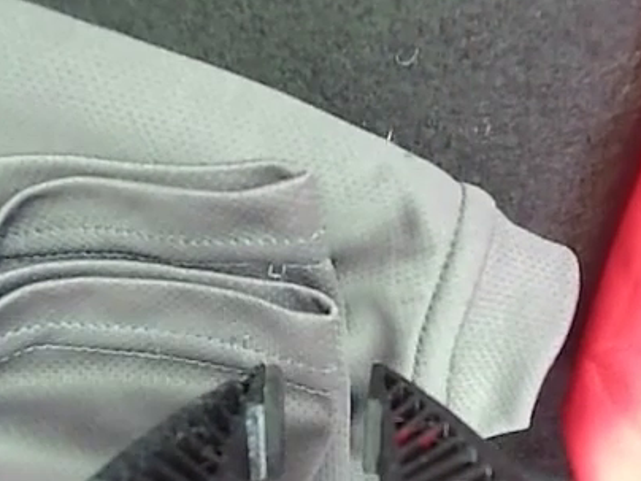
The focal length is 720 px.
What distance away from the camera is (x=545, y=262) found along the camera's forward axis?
137 mm

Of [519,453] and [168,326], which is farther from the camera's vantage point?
[519,453]

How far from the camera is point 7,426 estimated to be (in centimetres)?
13.5

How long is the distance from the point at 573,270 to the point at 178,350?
7.6cm

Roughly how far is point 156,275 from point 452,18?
0.247 feet

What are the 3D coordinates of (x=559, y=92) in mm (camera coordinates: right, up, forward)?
(48, 30, 148)

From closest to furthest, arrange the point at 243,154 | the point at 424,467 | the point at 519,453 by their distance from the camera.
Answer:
the point at 424,467, the point at 243,154, the point at 519,453

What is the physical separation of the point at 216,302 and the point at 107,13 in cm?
6.0

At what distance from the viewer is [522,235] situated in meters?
0.136

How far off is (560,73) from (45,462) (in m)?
0.127

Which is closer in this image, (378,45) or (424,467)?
(424,467)

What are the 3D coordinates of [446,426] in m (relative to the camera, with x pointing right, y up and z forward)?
(0.020, -0.029, 0.112)

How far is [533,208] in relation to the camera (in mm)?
155

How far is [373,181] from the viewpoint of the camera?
0.130 meters

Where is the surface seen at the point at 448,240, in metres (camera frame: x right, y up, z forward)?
(0.023, 0.000, 0.133)

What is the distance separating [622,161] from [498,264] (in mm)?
40

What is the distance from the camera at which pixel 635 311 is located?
139mm

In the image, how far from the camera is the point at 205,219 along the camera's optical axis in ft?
0.425

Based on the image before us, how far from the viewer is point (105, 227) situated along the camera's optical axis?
0.131m

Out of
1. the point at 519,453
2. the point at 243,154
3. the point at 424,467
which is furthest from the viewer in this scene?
the point at 519,453

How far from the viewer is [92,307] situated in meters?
0.132

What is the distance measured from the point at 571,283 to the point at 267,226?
0.194ft

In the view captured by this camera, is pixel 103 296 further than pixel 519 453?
No
